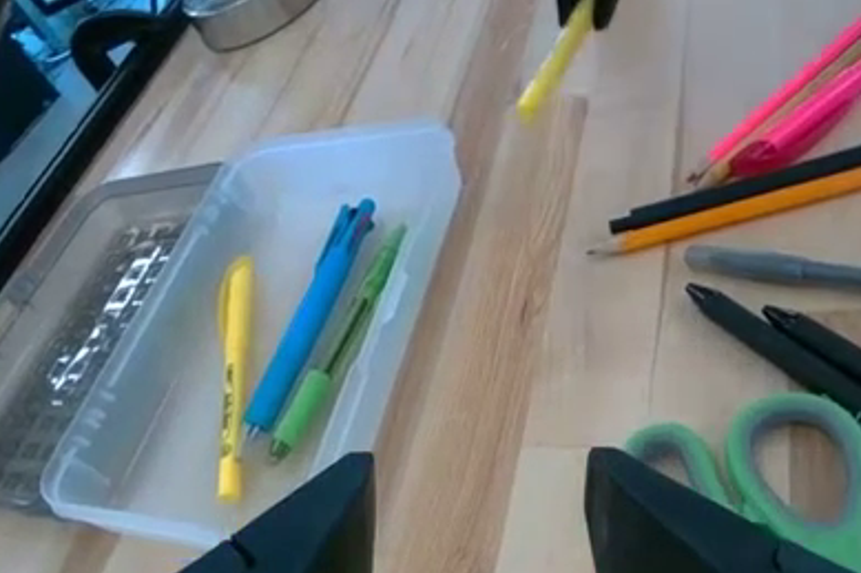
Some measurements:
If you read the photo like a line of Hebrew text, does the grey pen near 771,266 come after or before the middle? Before
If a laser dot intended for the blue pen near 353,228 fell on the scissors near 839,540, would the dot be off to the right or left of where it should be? Right
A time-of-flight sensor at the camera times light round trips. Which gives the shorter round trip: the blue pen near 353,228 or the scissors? The scissors
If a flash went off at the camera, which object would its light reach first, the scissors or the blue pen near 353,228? The scissors
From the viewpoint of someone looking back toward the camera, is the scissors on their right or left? Left
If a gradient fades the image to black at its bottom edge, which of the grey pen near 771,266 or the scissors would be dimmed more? The scissors
